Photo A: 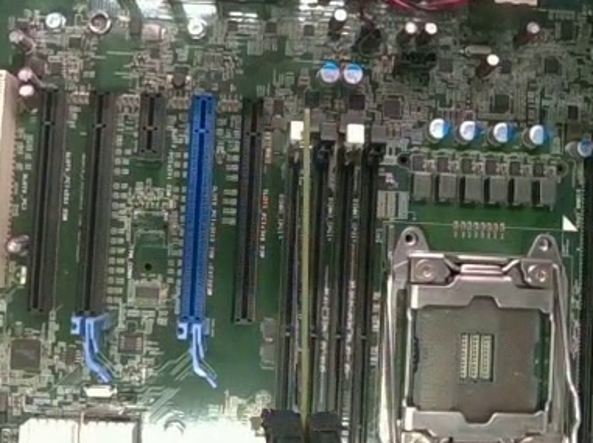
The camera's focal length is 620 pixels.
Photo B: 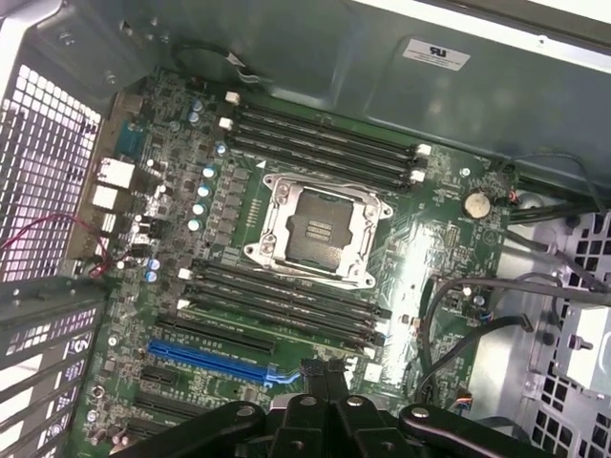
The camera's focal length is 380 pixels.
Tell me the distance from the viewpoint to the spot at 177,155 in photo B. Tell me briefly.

Around 29.3 centimetres.

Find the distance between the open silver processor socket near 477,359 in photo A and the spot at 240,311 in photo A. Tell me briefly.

9.9 centimetres or so.

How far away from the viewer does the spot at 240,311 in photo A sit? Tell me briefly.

25.0 centimetres.

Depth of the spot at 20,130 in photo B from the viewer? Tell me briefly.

Roughly 18.8 centimetres from the viewpoint.

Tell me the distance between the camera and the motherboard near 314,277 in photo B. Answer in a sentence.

It's roughly 29.0 centimetres from the lens.

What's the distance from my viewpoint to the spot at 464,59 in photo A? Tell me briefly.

26.1 centimetres, roughly.

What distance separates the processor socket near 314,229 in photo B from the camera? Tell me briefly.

Maybe 29.1 centimetres.

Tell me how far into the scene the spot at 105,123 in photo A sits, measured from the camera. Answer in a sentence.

The camera is 24.7 centimetres from the spot at 105,123 in photo A.

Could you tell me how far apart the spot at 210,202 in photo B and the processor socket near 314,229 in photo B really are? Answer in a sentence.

They're about 8.3 centimetres apart.

